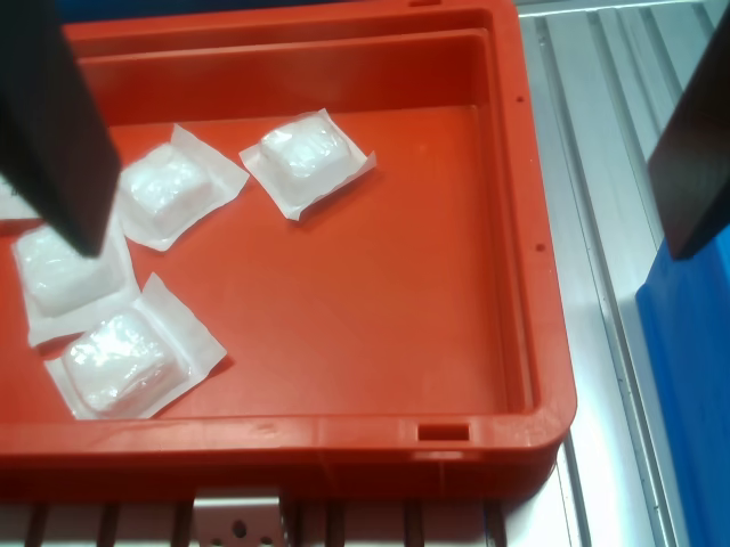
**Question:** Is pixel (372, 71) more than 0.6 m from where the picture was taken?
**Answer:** no

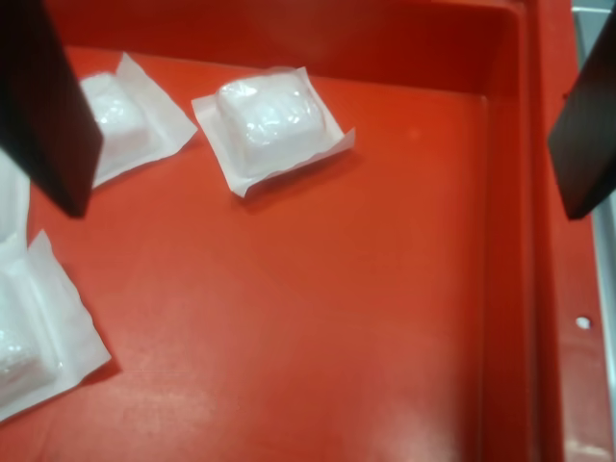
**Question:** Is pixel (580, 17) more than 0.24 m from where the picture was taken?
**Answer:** yes

